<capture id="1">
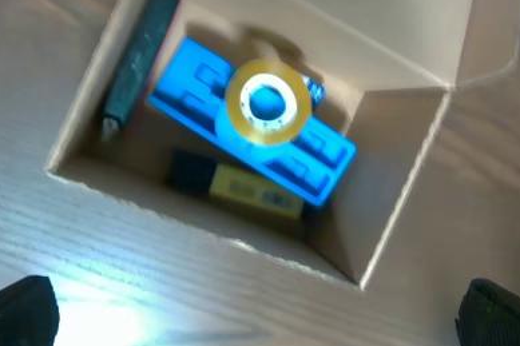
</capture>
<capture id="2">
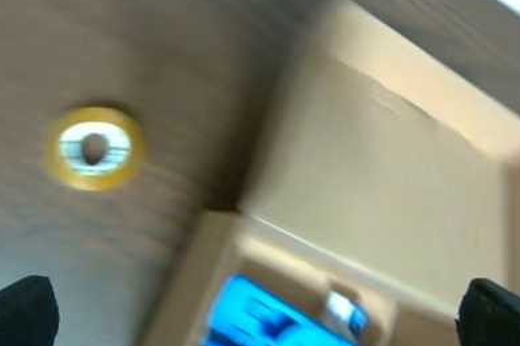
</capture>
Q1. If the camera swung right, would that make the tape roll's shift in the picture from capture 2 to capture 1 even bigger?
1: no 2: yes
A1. 1

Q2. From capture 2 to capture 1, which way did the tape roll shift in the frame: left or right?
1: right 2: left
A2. 1

